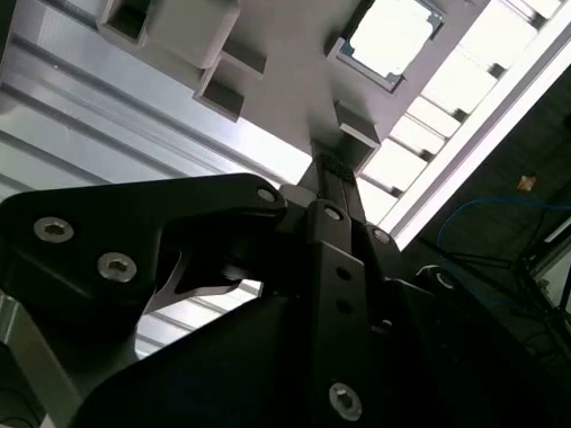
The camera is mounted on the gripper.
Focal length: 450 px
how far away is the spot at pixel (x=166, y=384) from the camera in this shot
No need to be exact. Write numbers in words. six centimetres
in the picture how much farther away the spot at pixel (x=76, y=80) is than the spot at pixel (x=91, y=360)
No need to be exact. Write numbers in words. twenty-five centimetres
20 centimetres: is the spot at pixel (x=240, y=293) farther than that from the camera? yes
